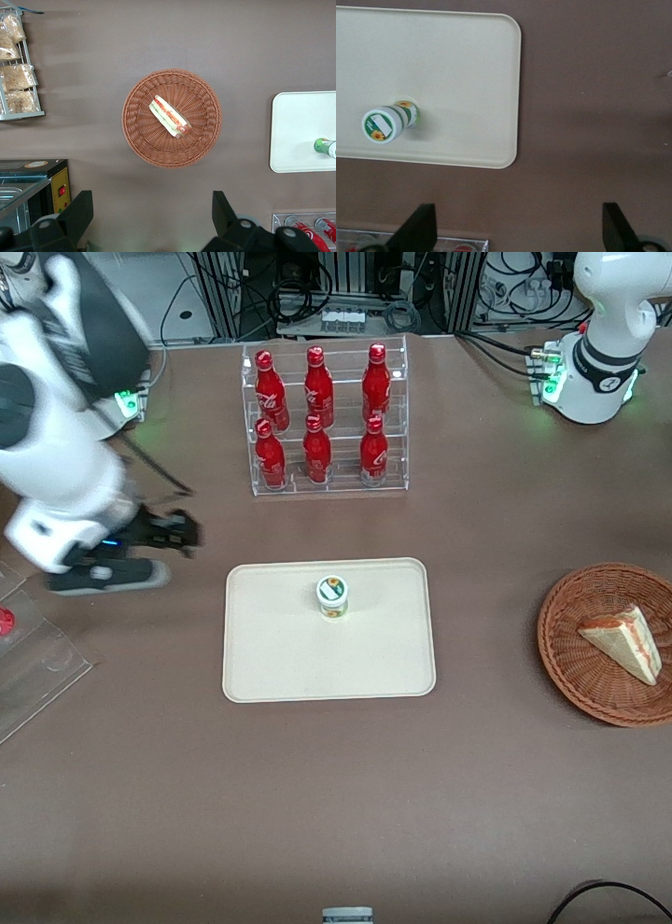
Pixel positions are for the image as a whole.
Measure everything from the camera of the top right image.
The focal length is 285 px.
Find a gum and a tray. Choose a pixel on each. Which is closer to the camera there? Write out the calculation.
Gum: pixel (388, 123), depth ≈ 42.7 cm
Tray: pixel (461, 55), depth ≈ 48.3 cm
Compare the depths: 42.7 < 48.3
Closer to the camera: gum
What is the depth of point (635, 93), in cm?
48.4
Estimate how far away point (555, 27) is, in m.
0.467
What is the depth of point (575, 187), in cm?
52.7
